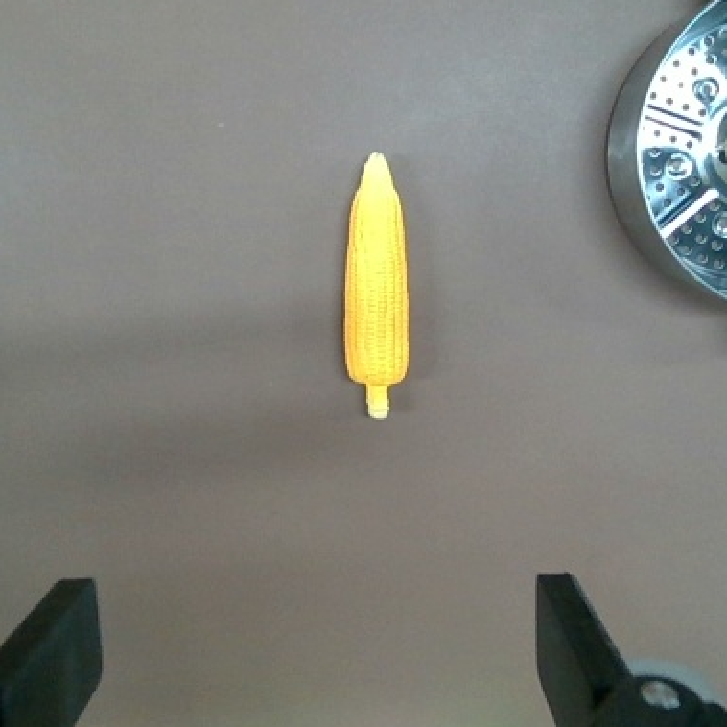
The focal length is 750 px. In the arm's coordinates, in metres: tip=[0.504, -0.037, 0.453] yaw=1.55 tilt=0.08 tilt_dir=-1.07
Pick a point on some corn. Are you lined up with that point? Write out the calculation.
Corn: pixel (375, 286)
Spot straight below the gripper: (384, 313)
Gap right in the picture ≈ -0.006 m
Gap up in the picture ≈ 0.021 m
Picture right, in the arm's axes = (cos(yaw), sin(yaw)) = (cos(1.55), sin(1.55)) = (0.021, 1.000)
Picture up, in the arm's axes = (-sin(yaw), cos(yaw)) = (-1.000, 0.021)
Move = gap right × picture right + gap up × picture up = -0.006 × (0.021, 1.000) + 0.021 × (-1.000, 0.021) = (-0.021, -0.006) m
Goal = tip + move = (0.504, -0.037) + (-0.021, -0.006) = (0.483, -0.043) m
Distance to move = √((-0.021)² + (-0.006)²) = 0.022 m
Lined up (within 0.02 m)? 0.022 ≥ 0.02, so no
